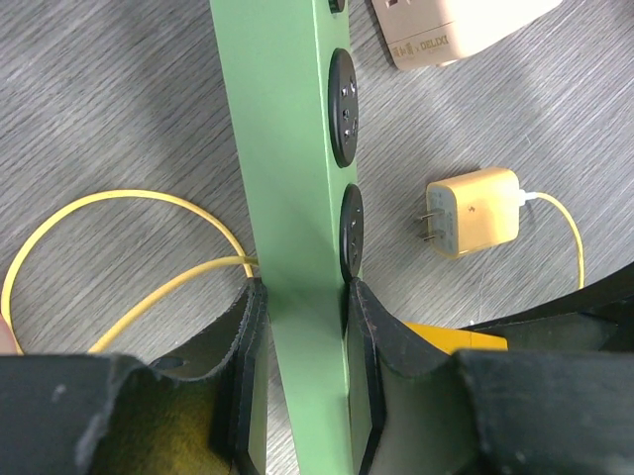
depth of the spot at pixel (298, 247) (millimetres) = 125
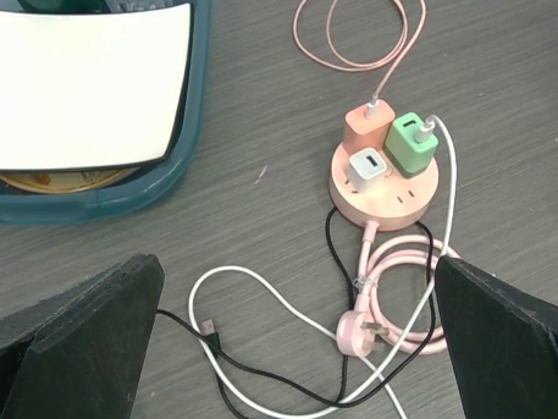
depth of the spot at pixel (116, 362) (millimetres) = 119
